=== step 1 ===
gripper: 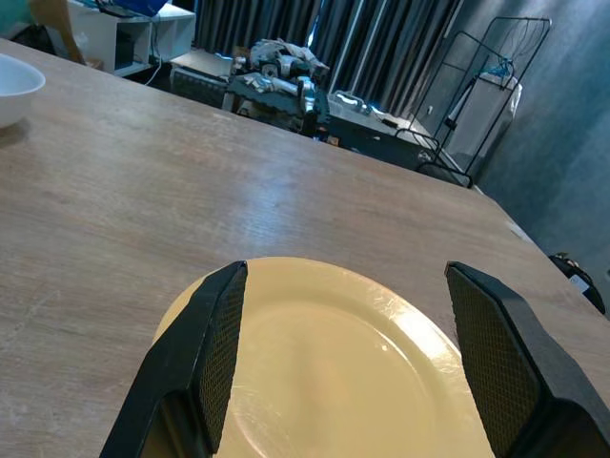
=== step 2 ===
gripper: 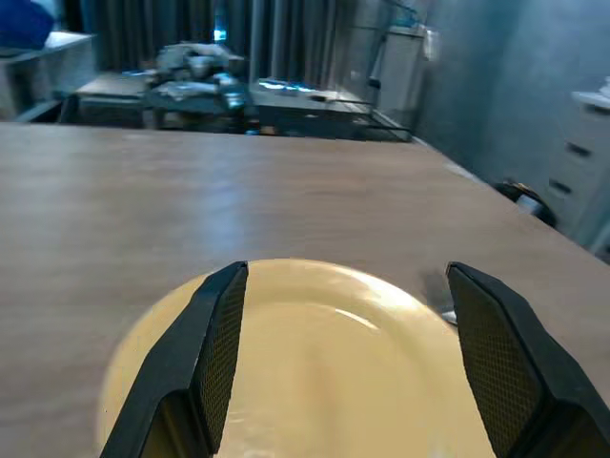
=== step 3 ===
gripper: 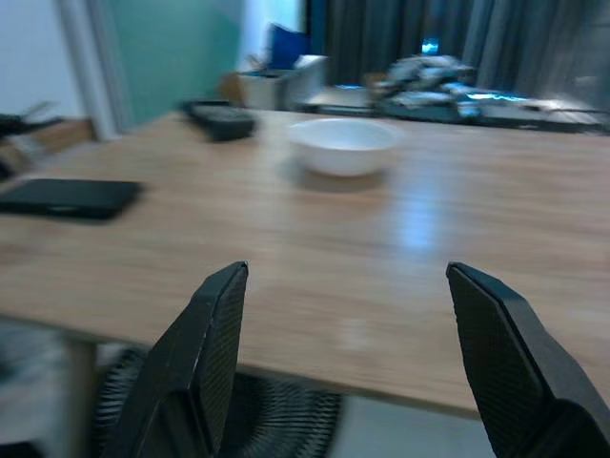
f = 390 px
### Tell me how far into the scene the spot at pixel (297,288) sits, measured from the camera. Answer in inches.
~11.4 in.

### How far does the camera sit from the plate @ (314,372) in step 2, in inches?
~9.2 in.

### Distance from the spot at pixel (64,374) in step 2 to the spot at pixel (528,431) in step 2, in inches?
~9.2 in.

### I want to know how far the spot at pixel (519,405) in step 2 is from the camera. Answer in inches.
~2.8 in.

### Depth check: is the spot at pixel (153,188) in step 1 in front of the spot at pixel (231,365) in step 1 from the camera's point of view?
No.

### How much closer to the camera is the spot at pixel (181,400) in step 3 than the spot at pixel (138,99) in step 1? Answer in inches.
18.9 in.

